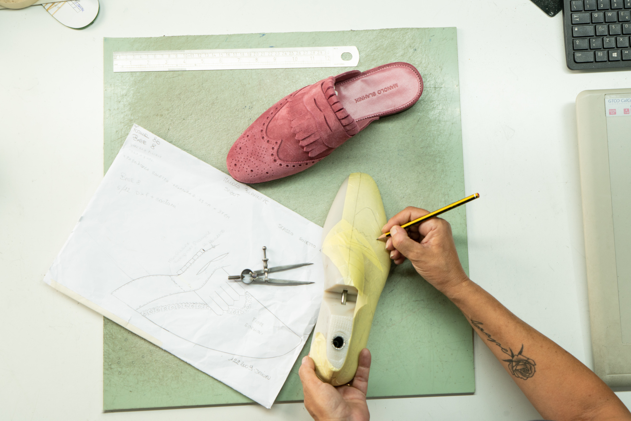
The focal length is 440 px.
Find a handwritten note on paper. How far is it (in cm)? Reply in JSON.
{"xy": [190, 264], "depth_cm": 55.4}
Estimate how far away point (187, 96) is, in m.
0.571
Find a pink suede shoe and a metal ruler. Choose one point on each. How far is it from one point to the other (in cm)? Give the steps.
Pink suede shoe: pixel (320, 120), depth: about 53.2 cm
Metal ruler: pixel (236, 58), depth: about 57.3 cm
Gap in the image plane: about 14.2 cm
Depth gap = 57.3 - 53.2 = 4.1 cm
Total distance = sqrt(gap in the image plane^2 + depth gap^2) = sqrt(14.2^2 + 4.1^2) = 14.8 cm
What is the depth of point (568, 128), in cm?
57.9
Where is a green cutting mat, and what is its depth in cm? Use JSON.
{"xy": [378, 151], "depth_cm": 57.4}
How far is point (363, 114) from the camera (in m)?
0.570
